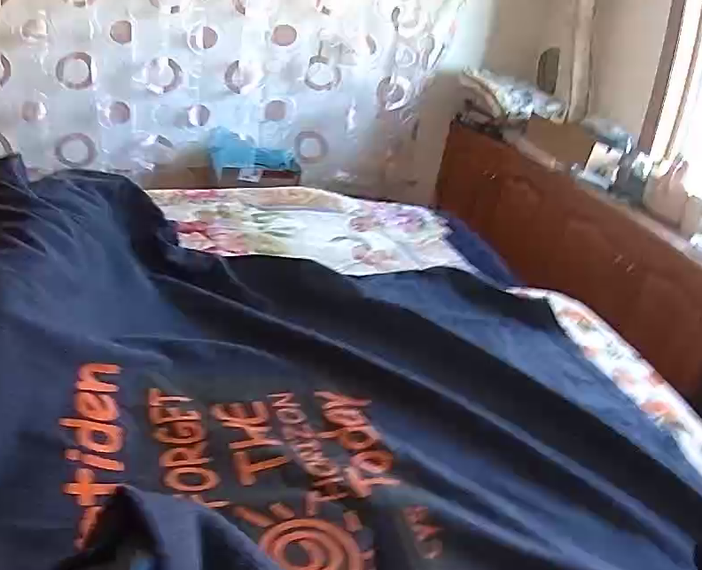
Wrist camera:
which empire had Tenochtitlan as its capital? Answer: The Aztec Empire
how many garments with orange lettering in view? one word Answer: One
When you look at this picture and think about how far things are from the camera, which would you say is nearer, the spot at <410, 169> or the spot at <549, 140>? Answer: The spot at <549, 140>
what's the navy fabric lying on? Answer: A bed with a floral sheet
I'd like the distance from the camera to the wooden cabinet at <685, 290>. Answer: About 1.33m
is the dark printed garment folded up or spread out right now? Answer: It's spread out, with some wrinkles.
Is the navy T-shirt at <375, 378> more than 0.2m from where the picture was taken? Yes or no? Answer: Yes
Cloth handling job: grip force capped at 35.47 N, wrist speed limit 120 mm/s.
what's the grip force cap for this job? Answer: The grip force is capped at 35.47 N.
